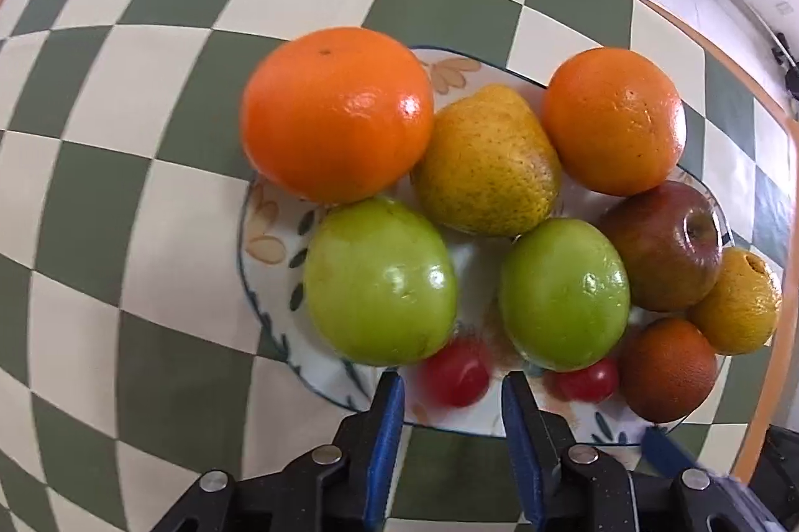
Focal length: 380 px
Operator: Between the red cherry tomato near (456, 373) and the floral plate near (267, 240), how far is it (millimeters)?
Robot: Looks like 89 mm.
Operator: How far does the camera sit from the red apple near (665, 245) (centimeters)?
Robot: The camera is 13.9 cm from the red apple near (665, 245).
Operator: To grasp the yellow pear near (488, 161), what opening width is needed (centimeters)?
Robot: It's about 5.2 cm across.
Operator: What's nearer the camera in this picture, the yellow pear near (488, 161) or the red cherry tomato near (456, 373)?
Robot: The yellow pear is closer.
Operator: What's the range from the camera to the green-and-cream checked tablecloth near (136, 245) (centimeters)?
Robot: 13.5 cm or so.
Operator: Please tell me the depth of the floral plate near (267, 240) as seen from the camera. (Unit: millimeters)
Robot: 132 mm or so.
